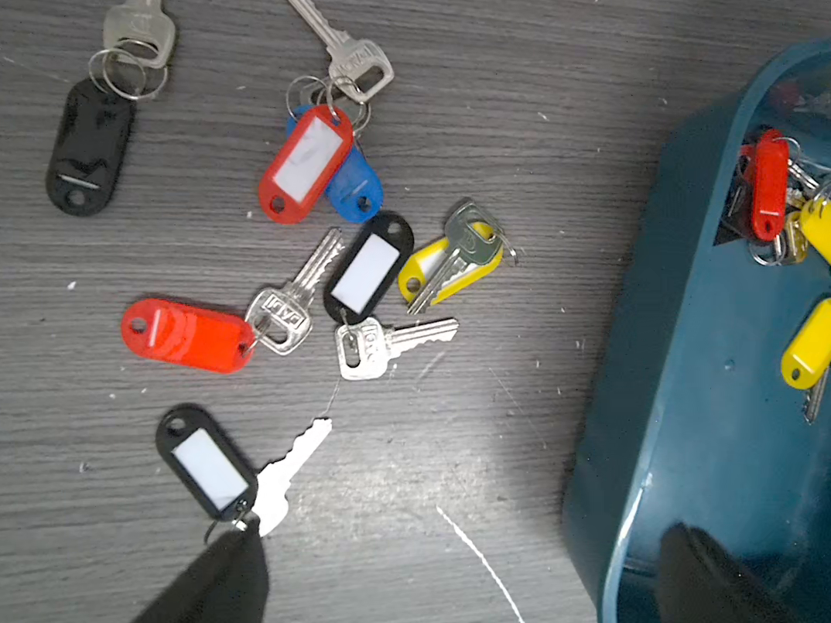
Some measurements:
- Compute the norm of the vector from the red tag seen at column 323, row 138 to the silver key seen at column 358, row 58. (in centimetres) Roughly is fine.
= 4
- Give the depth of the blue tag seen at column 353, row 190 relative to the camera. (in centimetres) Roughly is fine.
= 21
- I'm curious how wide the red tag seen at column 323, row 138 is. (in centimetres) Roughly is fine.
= 2
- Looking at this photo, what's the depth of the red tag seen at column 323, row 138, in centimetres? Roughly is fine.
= 20
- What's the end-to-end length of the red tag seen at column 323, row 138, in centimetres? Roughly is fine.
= 5
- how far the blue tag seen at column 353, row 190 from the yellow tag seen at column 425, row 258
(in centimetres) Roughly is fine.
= 4
